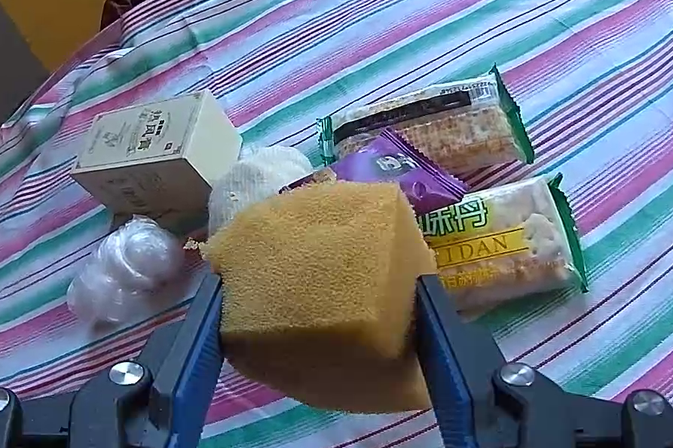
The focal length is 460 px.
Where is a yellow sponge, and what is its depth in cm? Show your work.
Location: (319, 268)
Opposite edges: (224, 292), (414, 299)
Size in the image = sqrt((414 - 224)^2 + (299 - 292)^2) = 190 px
Real size: about 4.4 cm
Depth = focal length * real size / size in the image = 460 * 4.4 / 190 = 10.7 cm
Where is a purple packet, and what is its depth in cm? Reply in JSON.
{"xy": [386, 160], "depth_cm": 19.9}
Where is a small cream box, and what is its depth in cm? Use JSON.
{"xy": [148, 160], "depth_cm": 25.0}
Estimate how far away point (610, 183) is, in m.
0.198
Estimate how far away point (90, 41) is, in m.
0.465
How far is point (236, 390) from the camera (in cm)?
20.2
